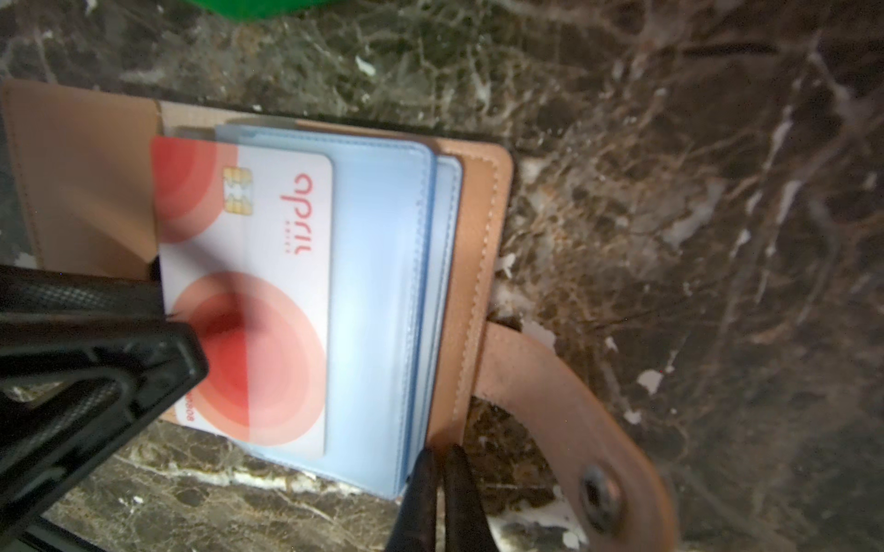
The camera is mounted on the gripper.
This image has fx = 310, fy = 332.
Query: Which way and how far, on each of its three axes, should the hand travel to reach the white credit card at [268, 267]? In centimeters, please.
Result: 4.6 centimeters left, 5.5 centimeters up and 1.3 centimeters forward.
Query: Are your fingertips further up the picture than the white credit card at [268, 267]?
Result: No.
